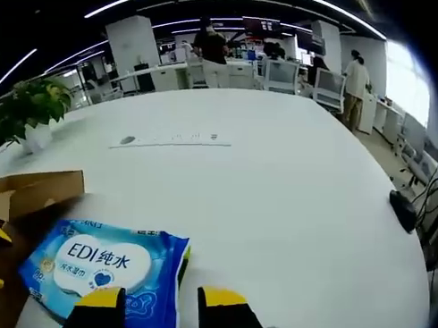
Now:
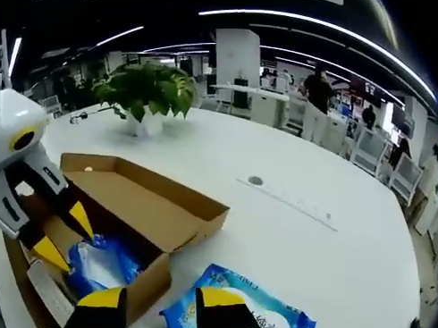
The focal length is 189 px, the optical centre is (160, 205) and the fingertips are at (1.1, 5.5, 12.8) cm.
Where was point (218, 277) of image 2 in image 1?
[68, 230]
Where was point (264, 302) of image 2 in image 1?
[111, 237]
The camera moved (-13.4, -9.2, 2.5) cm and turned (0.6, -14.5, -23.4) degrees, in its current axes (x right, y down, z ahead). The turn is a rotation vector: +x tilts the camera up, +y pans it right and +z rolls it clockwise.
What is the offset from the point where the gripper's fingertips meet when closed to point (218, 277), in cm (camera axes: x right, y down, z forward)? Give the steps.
Same point in image 1: (68, 230)
Lens distortion: too large to triangulate
Depth by eye ≈ 21.3 cm
Right of the camera ≈ 7.2 cm
Down from the camera ≈ 8.8 cm
Offset = (right, down, depth) − fingertips = (7.2, 8.8, 21.3) − (1.1, 5.5, 12.8) = (6.1, 3.3, 8.5) cm
Between the fingers? no
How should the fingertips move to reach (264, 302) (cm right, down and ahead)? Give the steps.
Same point in image 1: (111, 237)
Lens distortion: too large to triangulate
Depth by eye ≈ 17.7 cm
Right of the camera ≈ 12.3 cm
Down from the camera ≈ 11.4 cm
Offset = (right, down, depth) − fingertips = (12.3, 11.4, 17.7) − (1.1, 5.5, 12.8) = (11.2, 5.9, 4.9) cm
Between the fingers? no
